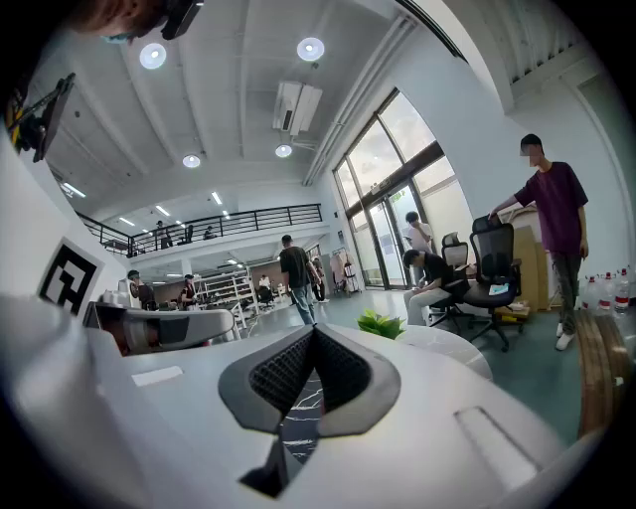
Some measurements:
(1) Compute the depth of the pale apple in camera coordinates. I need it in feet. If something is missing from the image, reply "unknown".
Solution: unknown
(2) Is there a plant in this image? Yes or no?
Solution: Yes.
